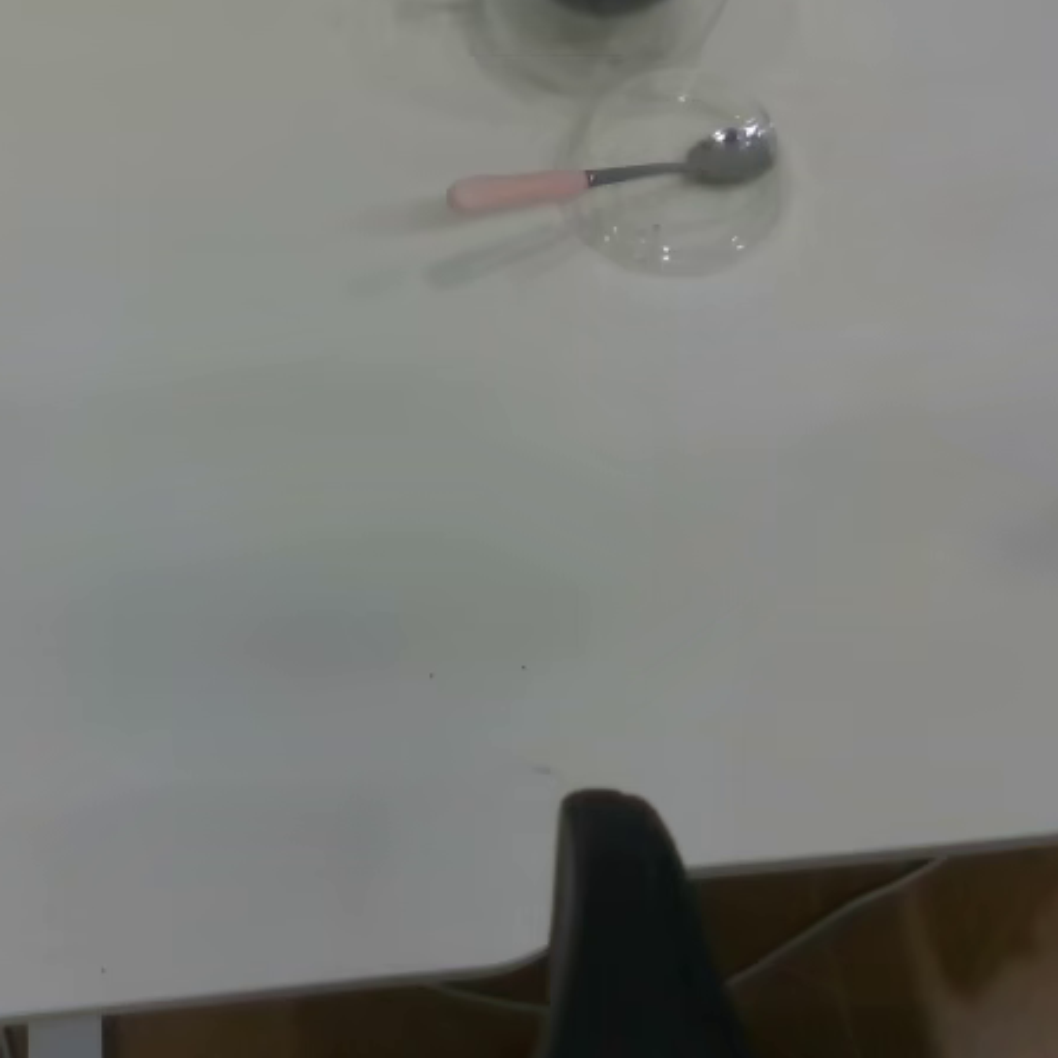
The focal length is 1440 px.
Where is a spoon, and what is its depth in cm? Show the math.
Position in the image: (730, 157)
Edges: (447, 200), (776, 149)
Apparent span = sqrt((776 - 447)**2 + (200 - 149)**2) = 333 px
True span ~ 13.3 cm
Distance = focal length * true span / apparent span = 1440 * 13.3 / 333 = 57.5 cm
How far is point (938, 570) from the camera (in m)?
0.502
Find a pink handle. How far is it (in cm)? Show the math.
Position in the image: (499, 192)
Edges: (447, 198), (587, 180)
Apparent span = sqrt((587 - 447)**2 + (198 - 180)**2) = 141 px
True span ~ 5.6 cm
Distance = focal length * true span / apparent span = 1440 * 5.6 / 141 = 57.2 cm
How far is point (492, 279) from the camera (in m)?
0.557
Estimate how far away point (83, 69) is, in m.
0.606
